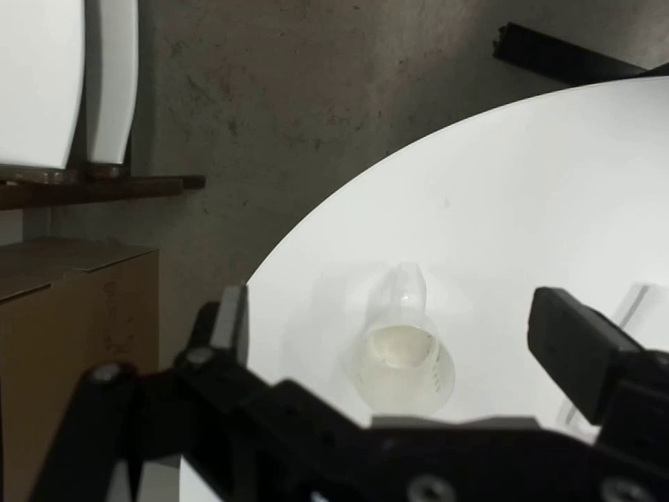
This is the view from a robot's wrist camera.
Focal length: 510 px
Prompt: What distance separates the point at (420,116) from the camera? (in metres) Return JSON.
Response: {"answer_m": 1.192}

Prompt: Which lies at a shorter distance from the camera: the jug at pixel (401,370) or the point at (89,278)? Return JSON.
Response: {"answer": "jug at pixel (401,370)"}

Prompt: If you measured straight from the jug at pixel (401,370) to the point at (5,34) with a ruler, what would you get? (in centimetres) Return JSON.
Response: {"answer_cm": 73.0}

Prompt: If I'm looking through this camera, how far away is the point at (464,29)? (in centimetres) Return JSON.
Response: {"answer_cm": 114.7}

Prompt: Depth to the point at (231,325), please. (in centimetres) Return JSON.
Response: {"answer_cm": 12.9}

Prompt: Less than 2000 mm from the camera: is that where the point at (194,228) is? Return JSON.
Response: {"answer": true}

